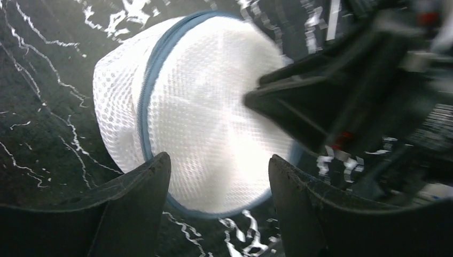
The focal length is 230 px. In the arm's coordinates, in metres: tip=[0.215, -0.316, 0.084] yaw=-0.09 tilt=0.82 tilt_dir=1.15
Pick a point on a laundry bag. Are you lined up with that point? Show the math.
Laundry bag: pixel (173, 80)
Spot straight below the gripper: (203, 147)
Error right in the image ≈ -0.025 m
Error up in the image ≈ 0.051 m
Image right, in the arm's axes = (cos(yaw), sin(yaw)) = (cos(-0.09), sin(-0.09)) = (0.996, -0.090)
Image up, in the arm's axes = (-sin(yaw), cos(yaw)) = (0.090, 0.996)
Move = error right × image right + error up × image up = -0.025 × (0.996, -0.090) + 0.051 × (0.090, 0.996) = (-0.020, 0.053) m
New position = tip + move = (0.215, -0.316) + (-0.020, 0.053) = (0.195, -0.263) m
Length of the move = √((-0.020)² + 0.053²) = 0.057 m
Lined up (within 0.02 m)? 0.057 ≥ 0.02, so no
